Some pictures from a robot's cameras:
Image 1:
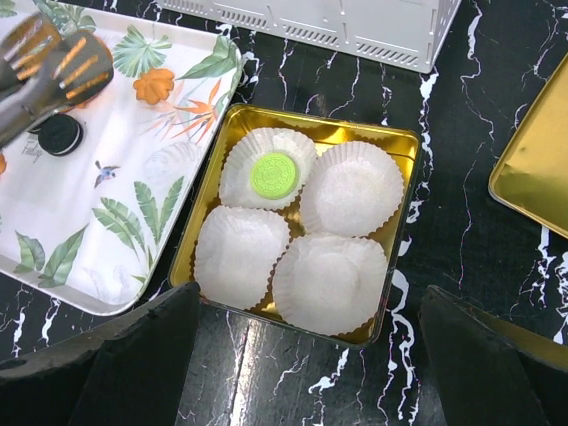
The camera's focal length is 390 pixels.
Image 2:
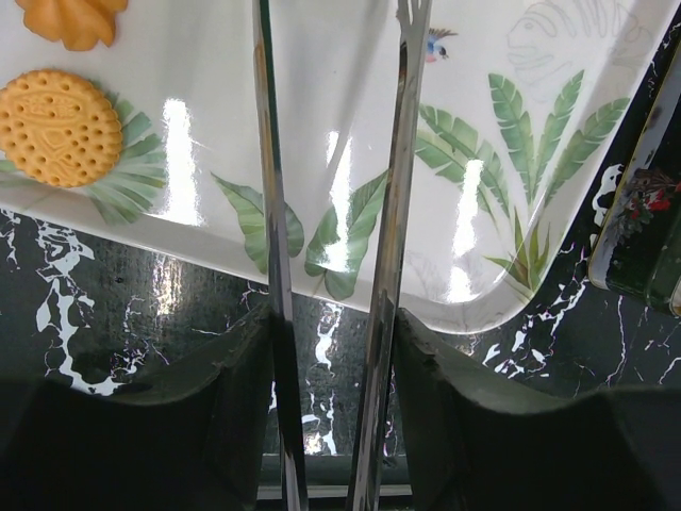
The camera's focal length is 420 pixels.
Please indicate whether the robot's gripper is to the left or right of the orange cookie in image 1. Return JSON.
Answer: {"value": "right"}
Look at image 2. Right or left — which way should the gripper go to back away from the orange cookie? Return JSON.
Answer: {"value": "right"}
